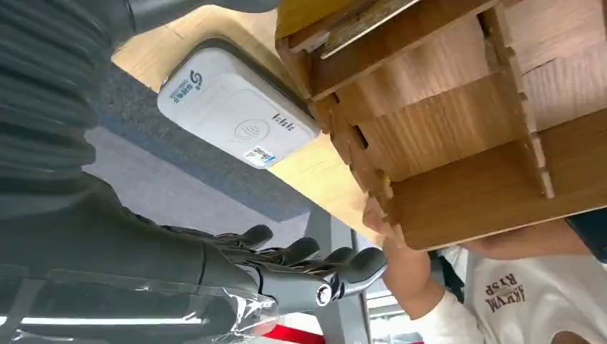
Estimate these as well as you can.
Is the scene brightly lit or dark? The scene is brightly lit.
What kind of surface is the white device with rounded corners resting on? It is resting on a light wood-coloured surface.
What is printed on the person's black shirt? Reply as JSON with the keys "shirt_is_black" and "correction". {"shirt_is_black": false, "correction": "The person's shirt is white, with dark lettering on it."}
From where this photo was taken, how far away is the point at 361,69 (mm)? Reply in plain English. Roughly 169 mm.
